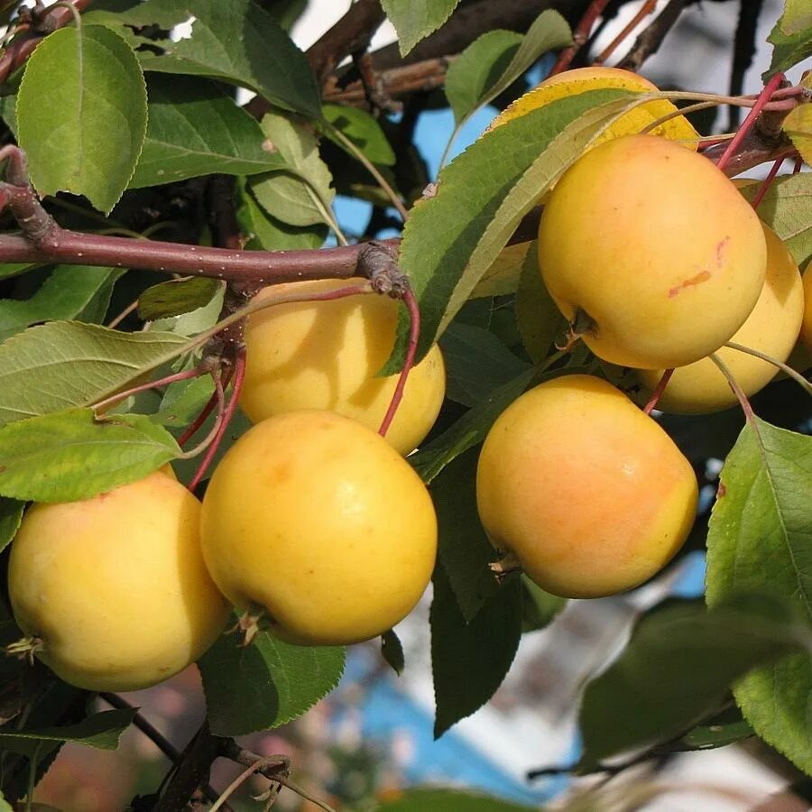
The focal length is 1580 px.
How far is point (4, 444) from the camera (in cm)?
35.1
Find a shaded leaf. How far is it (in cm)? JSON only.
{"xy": [678, 670], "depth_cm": 25.4}
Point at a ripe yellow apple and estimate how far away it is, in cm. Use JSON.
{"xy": [318, 528], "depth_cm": 32.3}
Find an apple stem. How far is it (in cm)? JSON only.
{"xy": [409, 357], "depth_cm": 34.5}
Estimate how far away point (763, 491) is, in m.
0.385
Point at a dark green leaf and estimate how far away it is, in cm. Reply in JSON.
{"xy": [492, 204], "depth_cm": 35.9}
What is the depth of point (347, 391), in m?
0.372
